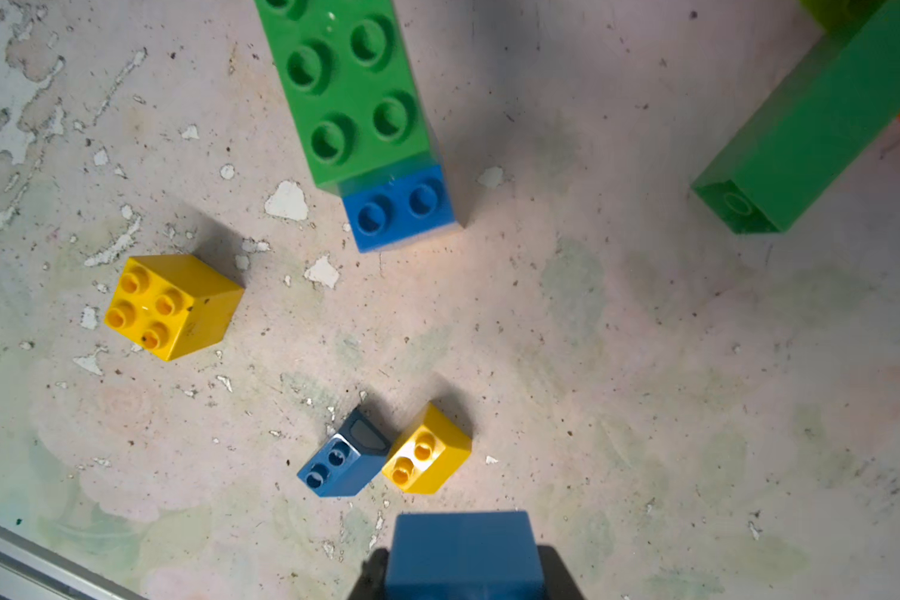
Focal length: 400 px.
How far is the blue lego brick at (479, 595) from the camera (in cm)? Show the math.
Physical size ≈ 2.9 cm
Endpoints: (386, 595), (542, 595)
Apparent size = 542 - 386 = 156 px
Distance from the camera = focal length · physical size / apparent size = 400 · 2.9 / 156 = 7.4 cm
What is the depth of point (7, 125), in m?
0.200
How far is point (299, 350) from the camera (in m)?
0.216
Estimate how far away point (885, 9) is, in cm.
14.8
